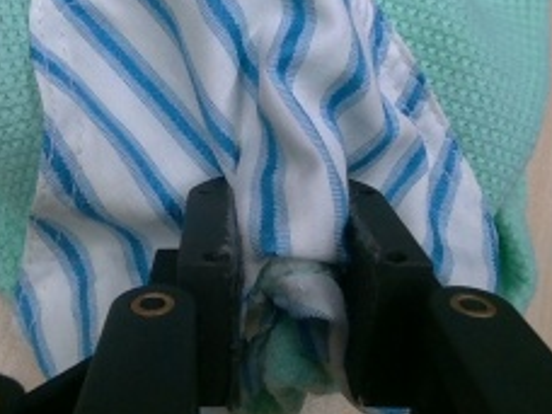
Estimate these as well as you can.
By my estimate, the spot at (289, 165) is nine centimetres from the camera.
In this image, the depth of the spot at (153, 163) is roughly nine centimetres.
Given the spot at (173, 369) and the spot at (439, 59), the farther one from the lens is the spot at (439, 59).
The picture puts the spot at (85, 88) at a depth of nine centimetres.
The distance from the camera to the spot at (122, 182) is nine centimetres.
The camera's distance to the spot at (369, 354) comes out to eight centimetres.
